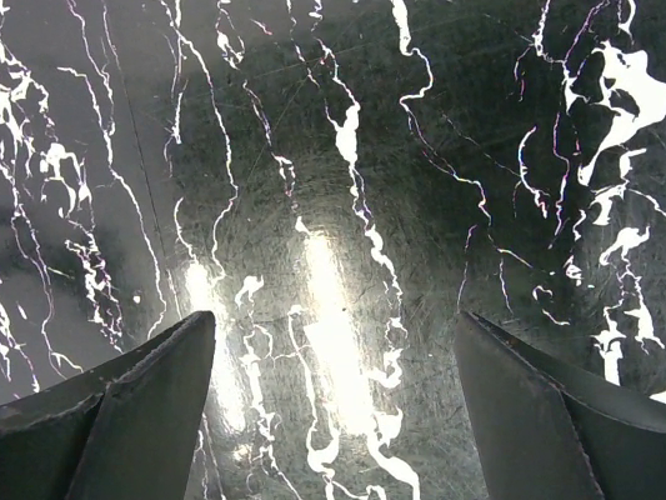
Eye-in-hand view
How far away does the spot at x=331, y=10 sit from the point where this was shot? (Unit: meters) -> 0.237
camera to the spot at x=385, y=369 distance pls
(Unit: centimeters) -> 26.2
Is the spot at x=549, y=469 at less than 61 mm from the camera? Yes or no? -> No
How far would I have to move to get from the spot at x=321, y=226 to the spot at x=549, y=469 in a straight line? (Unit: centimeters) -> 18.7
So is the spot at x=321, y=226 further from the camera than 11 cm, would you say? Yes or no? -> Yes
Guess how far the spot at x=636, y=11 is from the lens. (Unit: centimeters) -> 19.7
